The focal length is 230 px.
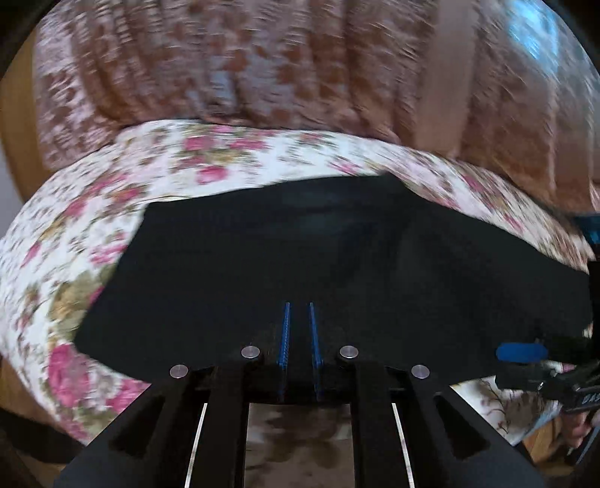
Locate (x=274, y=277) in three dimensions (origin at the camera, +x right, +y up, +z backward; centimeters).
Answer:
(-2.1, -2.1, -18.9)

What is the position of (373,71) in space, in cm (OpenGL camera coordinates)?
(14.6, 35.7, -34.1)

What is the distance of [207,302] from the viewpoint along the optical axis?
0.170 m

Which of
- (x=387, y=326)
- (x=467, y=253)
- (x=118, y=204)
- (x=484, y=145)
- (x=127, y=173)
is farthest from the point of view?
(x=484, y=145)

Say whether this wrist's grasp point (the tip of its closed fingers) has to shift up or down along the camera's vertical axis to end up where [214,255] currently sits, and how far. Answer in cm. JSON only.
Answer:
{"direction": "up", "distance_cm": 3.1}

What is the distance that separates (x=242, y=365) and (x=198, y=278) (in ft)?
0.439

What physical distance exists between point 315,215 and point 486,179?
21.32 inches

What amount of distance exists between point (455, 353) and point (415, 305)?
0.057m

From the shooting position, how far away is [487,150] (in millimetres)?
450

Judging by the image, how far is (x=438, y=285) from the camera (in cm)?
18.8

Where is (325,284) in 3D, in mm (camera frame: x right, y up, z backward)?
(21, -27, -186)

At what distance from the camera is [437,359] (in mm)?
145

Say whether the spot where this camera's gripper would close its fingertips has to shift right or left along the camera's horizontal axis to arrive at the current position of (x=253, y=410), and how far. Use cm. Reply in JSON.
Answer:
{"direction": "left", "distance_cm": 3.1}

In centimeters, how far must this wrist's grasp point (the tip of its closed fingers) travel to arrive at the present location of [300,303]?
4.4

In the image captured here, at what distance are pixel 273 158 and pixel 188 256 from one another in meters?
0.235

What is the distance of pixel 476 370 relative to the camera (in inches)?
5.31

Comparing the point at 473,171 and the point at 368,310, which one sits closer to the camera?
the point at 368,310

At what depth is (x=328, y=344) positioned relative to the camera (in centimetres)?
8.6

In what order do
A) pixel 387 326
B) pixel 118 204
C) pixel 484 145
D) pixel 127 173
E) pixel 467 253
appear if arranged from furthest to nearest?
1. pixel 484 145
2. pixel 127 173
3. pixel 118 204
4. pixel 467 253
5. pixel 387 326

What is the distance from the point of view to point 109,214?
257 mm

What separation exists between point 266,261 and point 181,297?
3.11 inches

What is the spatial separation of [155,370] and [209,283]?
0.085 metres

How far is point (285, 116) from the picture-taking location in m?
0.459

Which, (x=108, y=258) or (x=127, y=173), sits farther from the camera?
(x=127, y=173)

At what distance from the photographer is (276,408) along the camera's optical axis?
0.128m

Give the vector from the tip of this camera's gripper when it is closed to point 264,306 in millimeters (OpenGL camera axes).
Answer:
(-27, -7, -41)

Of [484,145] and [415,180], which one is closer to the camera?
[415,180]
